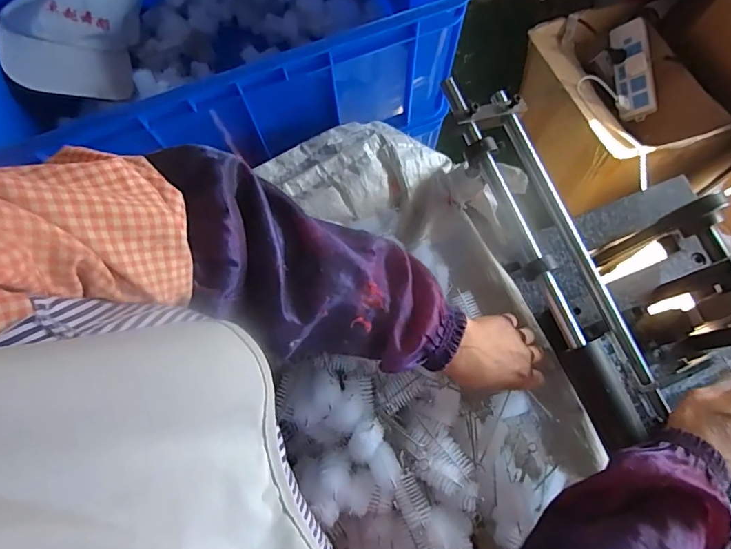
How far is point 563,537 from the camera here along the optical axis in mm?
377

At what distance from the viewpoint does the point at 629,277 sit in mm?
567

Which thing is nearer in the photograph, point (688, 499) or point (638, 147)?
point (688, 499)

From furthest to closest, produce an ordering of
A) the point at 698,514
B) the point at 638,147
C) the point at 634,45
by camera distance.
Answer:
the point at 634,45 → the point at 638,147 → the point at 698,514

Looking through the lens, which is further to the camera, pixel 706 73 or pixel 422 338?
pixel 706 73

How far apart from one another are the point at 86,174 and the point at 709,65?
1237 mm

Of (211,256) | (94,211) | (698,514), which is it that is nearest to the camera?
(94,211)

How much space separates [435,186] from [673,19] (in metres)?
1.198

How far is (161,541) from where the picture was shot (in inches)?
7.06

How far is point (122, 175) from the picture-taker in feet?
0.915

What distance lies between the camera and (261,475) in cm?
24.0

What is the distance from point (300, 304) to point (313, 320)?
15 millimetres

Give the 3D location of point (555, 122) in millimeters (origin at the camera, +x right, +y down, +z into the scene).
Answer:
(452, -360, 1116)

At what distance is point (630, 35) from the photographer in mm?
1141

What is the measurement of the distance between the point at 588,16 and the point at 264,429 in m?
1.337

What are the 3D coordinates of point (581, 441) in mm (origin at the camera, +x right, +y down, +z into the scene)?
(234, 180, 513)

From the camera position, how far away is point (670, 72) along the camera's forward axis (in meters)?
1.073

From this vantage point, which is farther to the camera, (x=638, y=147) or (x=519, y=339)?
(x=638, y=147)

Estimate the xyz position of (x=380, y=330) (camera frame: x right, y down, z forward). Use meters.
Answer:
(0.012, 0.043, 0.372)

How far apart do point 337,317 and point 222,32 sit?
2.109ft

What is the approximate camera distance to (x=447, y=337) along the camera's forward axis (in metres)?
0.392

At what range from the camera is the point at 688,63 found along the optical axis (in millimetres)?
1042

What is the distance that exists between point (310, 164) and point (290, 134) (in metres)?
0.086
